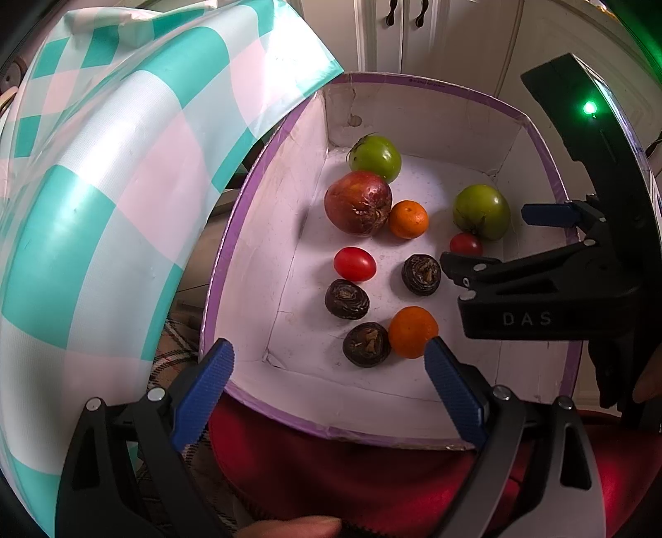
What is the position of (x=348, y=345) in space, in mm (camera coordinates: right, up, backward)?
(15, -55, -189)

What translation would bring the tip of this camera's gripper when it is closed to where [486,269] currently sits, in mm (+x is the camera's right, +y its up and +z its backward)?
(69, 37, 34)

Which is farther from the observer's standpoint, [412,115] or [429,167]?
[429,167]

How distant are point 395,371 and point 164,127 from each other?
22.6 cm

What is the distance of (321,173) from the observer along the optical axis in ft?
0.92

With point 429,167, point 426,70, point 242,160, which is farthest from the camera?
point 426,70

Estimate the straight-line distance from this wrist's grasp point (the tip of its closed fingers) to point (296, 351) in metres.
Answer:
0.09

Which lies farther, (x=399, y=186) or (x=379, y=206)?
(x=399, y=186)

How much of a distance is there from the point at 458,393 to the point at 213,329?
0.435 ft

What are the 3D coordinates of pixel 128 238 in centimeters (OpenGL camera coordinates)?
(-8.1, 1.4, -7.8)

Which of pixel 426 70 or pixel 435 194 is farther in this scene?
pixel 426 70

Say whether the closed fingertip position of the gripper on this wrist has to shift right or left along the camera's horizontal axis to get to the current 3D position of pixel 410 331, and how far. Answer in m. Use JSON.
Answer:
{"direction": "right", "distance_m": 0.059}

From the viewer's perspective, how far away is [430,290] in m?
0.21

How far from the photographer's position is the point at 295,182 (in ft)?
0.73

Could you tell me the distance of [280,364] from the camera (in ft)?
0.68

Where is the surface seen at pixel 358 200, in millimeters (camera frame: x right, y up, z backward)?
(23, 59, -200)

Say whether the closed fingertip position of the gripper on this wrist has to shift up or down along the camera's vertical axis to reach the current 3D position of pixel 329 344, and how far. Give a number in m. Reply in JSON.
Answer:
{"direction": "down", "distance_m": 0.024}

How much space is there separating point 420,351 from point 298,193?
177mm

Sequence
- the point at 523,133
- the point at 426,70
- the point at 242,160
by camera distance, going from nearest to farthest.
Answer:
the point at 242,160
the point at 523,133
the point at 426,70

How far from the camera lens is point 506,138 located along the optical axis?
0.22 m

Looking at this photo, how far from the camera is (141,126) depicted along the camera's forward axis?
67 mm

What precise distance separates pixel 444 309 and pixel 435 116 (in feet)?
0.73

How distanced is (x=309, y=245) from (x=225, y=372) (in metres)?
0.16

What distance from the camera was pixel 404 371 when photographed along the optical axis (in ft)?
0.65

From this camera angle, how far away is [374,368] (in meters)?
0.20

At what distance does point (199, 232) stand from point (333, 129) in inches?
8.96

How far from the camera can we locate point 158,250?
102mm
